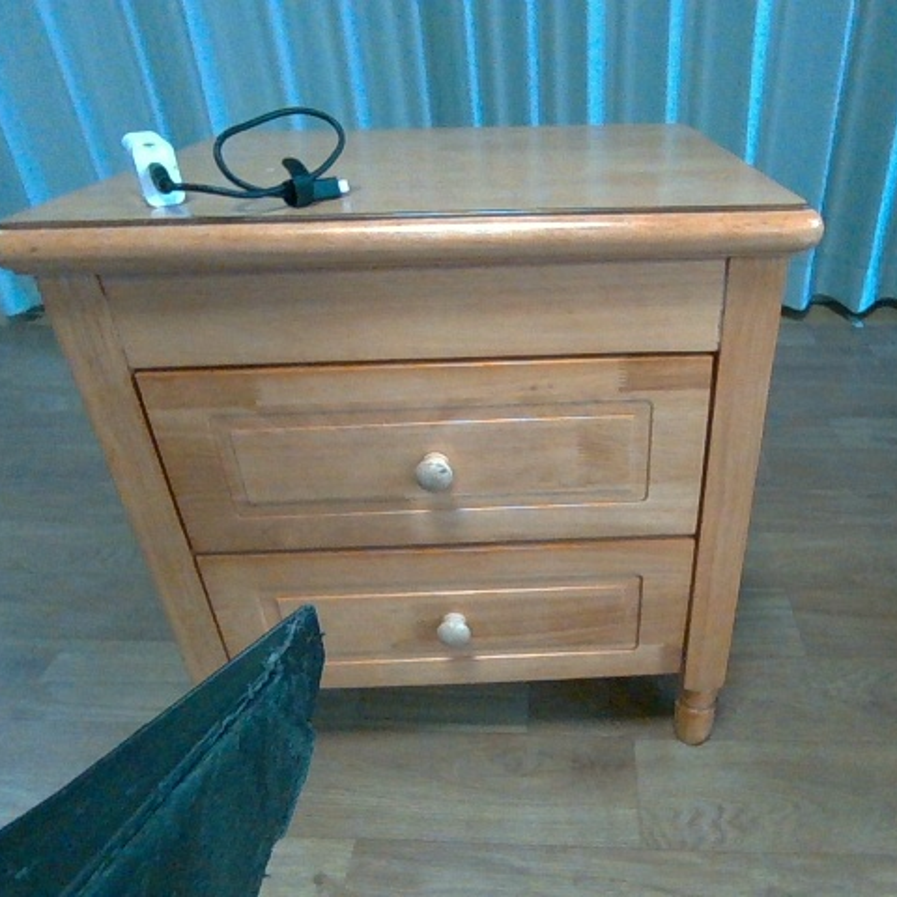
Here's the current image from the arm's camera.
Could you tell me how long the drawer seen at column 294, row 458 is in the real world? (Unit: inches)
Around 14.5 inches long.
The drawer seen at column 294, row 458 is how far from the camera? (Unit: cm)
Its depth is about 50.5 centimeters.
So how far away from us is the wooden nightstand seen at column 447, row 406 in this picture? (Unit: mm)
It's about 490 millimeters away.
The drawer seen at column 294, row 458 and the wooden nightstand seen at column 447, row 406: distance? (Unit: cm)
Looks like 11.3 centimeters.
